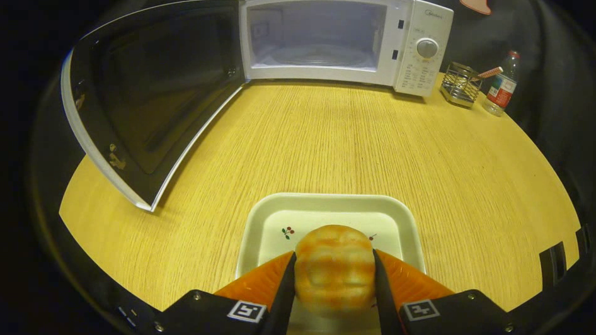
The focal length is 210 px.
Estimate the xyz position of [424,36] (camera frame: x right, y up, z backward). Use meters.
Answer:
(0.194, 0.259, -0.227)

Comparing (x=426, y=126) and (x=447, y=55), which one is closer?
(x=426, y=126)

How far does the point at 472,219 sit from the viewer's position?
158 millimetres

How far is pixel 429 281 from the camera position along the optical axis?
76mm

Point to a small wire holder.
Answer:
(461, 85)

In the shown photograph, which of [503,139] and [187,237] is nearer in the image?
[187,237]

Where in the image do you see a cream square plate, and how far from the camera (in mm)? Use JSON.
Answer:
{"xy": [331, 208], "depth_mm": 186}

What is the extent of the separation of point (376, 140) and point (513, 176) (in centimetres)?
24.6

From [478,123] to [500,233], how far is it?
0.292m

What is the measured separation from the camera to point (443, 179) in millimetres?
204

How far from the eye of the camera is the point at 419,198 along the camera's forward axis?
190mm

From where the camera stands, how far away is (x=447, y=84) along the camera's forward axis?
1.183 ft

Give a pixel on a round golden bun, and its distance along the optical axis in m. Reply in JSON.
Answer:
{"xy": [335, 273], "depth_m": 0.102}

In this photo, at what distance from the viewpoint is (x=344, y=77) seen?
0.353m

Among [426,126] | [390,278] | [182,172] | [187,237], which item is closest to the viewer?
[390,278]

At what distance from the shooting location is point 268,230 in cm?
17.9

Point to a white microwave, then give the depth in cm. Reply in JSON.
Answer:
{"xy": [412, 41], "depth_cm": 24.3}

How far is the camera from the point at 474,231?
0.147 meters

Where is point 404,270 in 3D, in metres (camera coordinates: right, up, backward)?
(0.059, -0.070, -0.094)

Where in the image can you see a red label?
(502,86)

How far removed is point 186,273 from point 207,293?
0.117 m

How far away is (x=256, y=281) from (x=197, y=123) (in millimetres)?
244

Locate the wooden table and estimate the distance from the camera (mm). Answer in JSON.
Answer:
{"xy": [368, 140], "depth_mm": 262}
